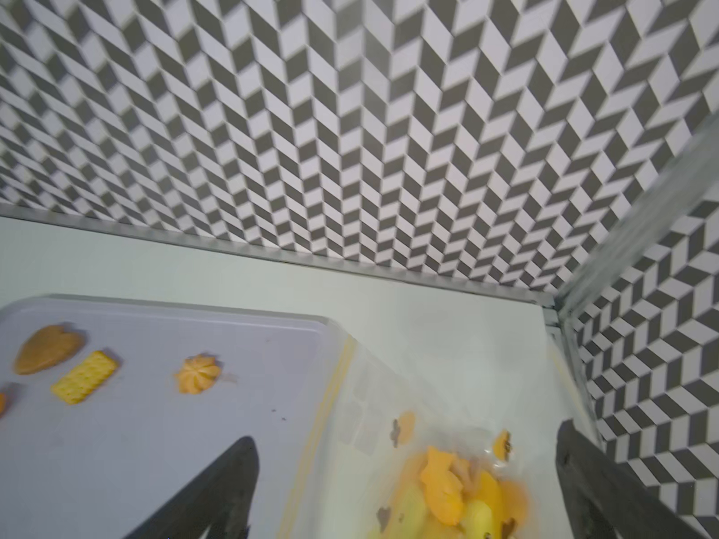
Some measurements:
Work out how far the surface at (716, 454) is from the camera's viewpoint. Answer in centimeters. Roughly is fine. 24 centimeters
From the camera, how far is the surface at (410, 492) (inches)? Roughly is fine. 11 inches
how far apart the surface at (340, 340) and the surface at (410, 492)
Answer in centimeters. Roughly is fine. 18 centimeters
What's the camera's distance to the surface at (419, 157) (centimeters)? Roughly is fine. 34 centimeters
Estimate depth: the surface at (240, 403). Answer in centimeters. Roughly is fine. 34 centimeters
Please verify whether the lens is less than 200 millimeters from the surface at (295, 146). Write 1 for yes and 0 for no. 0
